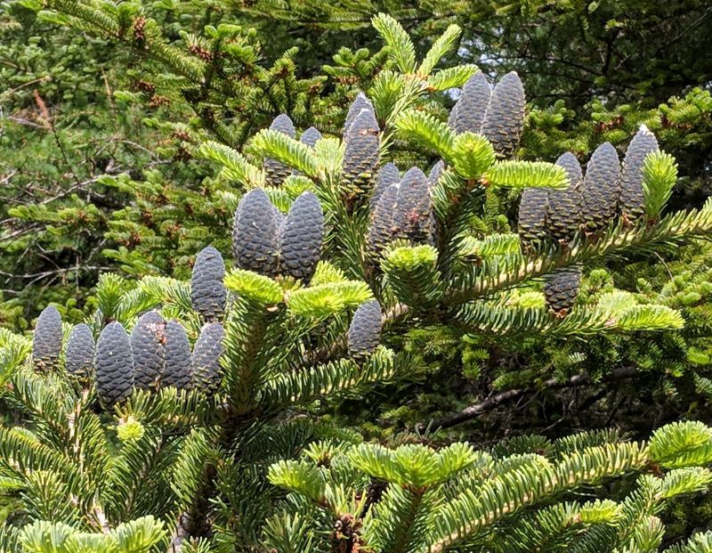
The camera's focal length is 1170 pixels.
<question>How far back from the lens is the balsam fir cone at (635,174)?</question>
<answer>roughly 77.6 centimetres</answer>
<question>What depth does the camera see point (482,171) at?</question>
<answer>roughly 75.8 centimetres</answer>
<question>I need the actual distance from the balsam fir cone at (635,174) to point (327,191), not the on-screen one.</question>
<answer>roughly 20.9 centimetres</answer>
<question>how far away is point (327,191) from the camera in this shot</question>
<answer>roughly 81.5 centimetres</answer>
